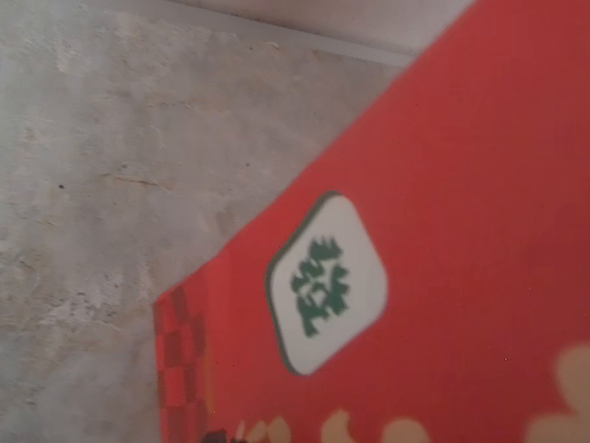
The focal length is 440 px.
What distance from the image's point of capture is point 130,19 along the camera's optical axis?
22.2cm

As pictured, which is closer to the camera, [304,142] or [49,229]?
[49,229]

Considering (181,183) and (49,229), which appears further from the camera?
(181,183)

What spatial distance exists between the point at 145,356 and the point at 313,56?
0.20 m

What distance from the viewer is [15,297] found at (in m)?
0.15

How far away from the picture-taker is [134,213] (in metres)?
0.18

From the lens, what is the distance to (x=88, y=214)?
0.17 m

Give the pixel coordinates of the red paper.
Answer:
(565, 191)

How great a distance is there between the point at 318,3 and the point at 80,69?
7.14 inches

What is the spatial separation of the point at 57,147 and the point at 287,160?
0.381 ft

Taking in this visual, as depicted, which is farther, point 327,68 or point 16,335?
point 327,68

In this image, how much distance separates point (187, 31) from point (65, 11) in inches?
2.58

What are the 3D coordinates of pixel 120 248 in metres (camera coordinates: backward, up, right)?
(-0.175, -0.011, -0.074)

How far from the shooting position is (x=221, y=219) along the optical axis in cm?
20.4

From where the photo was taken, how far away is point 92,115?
190 millimetres

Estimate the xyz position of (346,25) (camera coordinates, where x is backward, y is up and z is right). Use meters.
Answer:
(-0.332, 0.136, 0.035)

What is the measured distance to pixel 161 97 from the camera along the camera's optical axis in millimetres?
213

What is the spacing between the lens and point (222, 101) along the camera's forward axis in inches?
9.13
